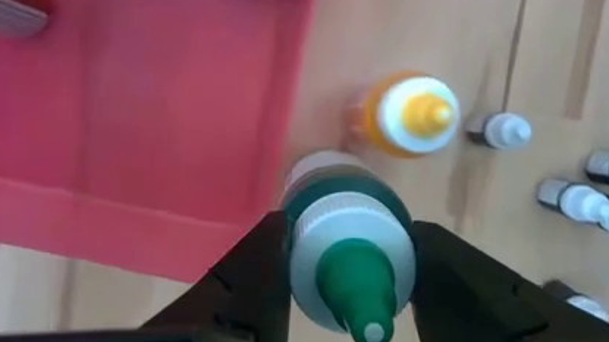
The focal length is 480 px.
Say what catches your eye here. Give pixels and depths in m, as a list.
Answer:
- yellow bottle (410,118): 0.161 m
- pale collar (316,231): 0.096 m

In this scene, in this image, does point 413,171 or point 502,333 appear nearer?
point 502,333

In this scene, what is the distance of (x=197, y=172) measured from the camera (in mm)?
262

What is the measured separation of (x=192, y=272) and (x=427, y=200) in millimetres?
134

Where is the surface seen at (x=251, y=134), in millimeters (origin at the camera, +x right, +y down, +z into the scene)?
(-29, -20, 260)

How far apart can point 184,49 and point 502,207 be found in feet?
0.645

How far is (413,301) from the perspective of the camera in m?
0.100

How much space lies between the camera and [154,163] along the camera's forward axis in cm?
26.1

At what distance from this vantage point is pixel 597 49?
0.257 m

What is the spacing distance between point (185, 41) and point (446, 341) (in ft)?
0.706

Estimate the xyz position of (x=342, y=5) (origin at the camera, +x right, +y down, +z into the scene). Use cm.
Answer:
(2.1, -8.9, 25.2)

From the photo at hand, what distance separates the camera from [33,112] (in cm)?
25.6

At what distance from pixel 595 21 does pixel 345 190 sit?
22.7cm

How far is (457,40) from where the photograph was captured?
0.255 metres

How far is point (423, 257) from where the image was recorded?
9.3 cm

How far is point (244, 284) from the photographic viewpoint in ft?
0.236

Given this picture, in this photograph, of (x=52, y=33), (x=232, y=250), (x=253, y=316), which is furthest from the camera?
(x=52, y=33)
